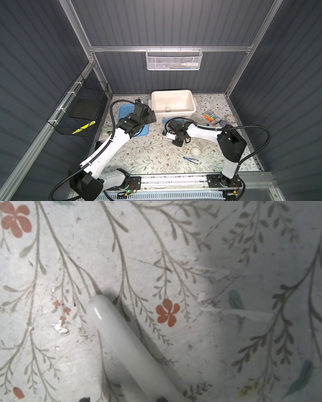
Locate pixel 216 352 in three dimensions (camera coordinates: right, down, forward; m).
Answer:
(0.031, 0.028, 0.116)

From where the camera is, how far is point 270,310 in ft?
0.382

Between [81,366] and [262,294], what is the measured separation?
0.356 feet

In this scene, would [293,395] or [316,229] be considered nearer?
[316,229]

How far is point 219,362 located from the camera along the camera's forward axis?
0.387 ft

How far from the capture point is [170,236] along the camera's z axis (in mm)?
94

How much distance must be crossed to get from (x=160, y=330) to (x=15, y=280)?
0.266 feet

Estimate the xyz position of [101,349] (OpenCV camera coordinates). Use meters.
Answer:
(-0.035, 0.026, 0.099)

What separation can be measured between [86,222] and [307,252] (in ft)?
0.377

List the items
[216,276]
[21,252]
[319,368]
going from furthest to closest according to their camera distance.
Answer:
[319,368] > [216,276] > [21,252]

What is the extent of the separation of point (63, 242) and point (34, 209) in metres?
0.019

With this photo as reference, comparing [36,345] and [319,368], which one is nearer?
[36,345]

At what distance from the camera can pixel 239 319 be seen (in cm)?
11.4

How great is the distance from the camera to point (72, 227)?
8.2 centimetres

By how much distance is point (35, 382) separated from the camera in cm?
9.5

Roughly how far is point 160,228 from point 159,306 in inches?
1.46

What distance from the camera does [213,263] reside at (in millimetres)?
102

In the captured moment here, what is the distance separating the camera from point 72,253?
3.32 inches

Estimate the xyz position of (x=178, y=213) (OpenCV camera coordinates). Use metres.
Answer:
(0.008, -0.040, 0.092)

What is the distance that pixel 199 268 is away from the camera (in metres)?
0.101

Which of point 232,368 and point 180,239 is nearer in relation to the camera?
point 180,239

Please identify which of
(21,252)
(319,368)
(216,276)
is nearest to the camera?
(21,252)

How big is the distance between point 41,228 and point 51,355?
0.065 metres
